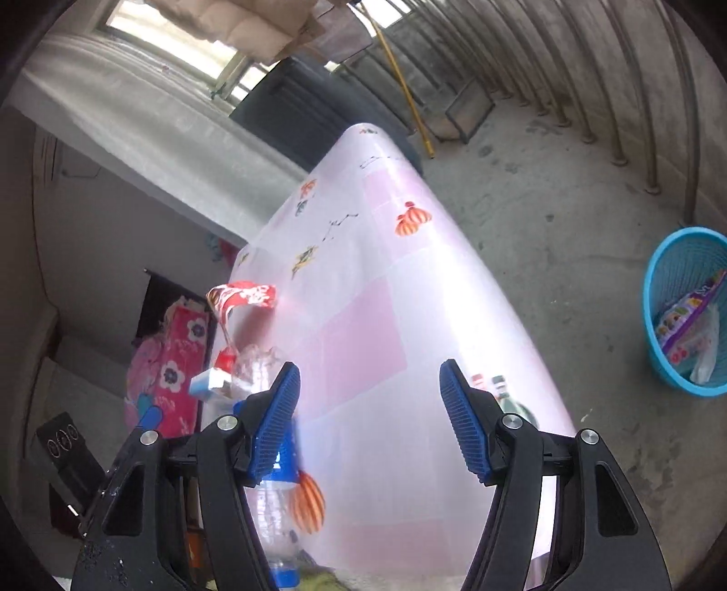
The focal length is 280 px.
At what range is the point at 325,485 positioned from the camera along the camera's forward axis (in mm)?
171

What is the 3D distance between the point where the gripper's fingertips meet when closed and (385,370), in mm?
55

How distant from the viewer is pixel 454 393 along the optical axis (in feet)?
0.30

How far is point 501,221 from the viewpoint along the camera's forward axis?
0.71 metres

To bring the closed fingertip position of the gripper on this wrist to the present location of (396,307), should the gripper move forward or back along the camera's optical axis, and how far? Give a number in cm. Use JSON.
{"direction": "forward", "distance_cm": 7.1}

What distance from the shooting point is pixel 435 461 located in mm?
127

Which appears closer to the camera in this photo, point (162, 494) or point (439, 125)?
point (162, 494)

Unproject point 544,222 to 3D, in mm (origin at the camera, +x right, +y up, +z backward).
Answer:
(468, 200, -602)

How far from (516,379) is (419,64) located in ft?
5.11

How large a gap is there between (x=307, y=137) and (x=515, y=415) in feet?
3.64

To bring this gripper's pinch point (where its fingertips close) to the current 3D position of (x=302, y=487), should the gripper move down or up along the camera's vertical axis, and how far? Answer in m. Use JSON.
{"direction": "down", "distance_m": 0.115}

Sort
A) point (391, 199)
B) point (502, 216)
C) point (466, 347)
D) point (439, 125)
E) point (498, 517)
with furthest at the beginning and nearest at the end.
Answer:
point (439, 125), point (502, 216), point (391, 199), point (466, 347), point (498, 517)

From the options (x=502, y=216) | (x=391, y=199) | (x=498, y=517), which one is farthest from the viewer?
(x=502, y=216)

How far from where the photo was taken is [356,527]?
0.445 feet

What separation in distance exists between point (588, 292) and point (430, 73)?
4.367 feet

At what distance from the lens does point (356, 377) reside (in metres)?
0.20

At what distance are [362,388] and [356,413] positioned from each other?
0.02 m

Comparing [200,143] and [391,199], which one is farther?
[200,143]

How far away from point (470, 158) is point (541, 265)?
0.57 meters

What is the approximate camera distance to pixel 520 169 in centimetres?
72.1

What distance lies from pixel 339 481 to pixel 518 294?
591 mm

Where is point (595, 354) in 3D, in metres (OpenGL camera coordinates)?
(0.460, -0.109, -0.408)

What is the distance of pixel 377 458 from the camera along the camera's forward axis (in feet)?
0.50

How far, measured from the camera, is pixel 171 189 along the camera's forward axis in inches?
30.18

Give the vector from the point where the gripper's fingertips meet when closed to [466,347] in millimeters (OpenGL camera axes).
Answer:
(56, 10, -20)

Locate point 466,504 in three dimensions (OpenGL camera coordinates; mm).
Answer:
(49, -100, -103)

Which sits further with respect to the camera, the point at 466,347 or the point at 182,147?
the point at 182,147
